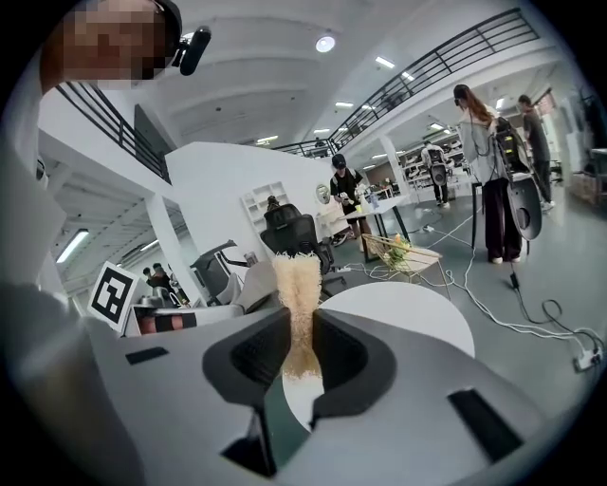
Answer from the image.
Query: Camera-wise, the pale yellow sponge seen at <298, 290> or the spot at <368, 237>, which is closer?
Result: Of the pale yellow sponge seen at <298, 290> and the spot at <368, 237>, the camera is closer to the pale yellow sponge seen at <298, 290>.
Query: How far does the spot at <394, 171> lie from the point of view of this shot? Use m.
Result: The picture puts the spot at <394, 171> at a depth of 3.79 metres.
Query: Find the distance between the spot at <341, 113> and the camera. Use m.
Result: The spot at <341, 113> sits 4.39 metres from the camera.
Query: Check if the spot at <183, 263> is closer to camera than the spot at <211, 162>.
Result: yep
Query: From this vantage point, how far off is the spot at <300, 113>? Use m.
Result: The distance from the camera to the spot at <300, 113> is 4.55 metres.
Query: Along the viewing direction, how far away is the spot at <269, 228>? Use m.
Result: The camera sees the spot at <269, 228> at a depth of 1.26 metres.
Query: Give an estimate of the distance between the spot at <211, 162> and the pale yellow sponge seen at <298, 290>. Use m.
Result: The spot at <211, 162> and the pale yellow sponge seen at <298, 290> sit about 3.83 metres from each other.
